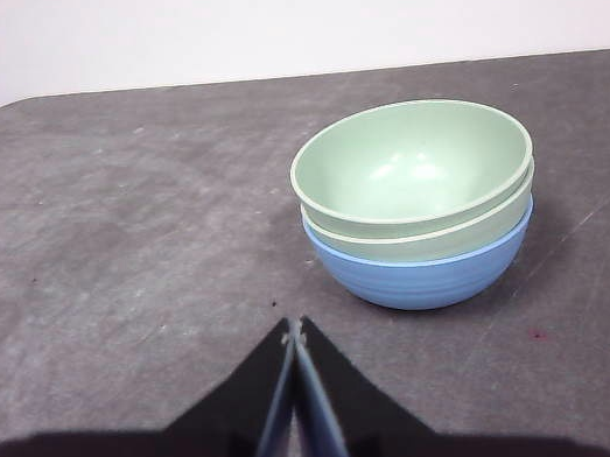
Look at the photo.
the spot at (163, 155) depth from viewpoint (inches): 23.9
the spot at (470, 269) depth from viewpoint (inches): 10.8
the spot at (252, 260) depth from viewpoint (inches): 15.5
the spot at (447, 213) depth from viewpoint (inches): 10.0
the spot at (98, 40) depth from viewpoint (inches): 33.0
the spot at (358, 43) depth from viewpoint (inches): 28.5
camera-to-spot at (209, 360) distance (inches): 12.2
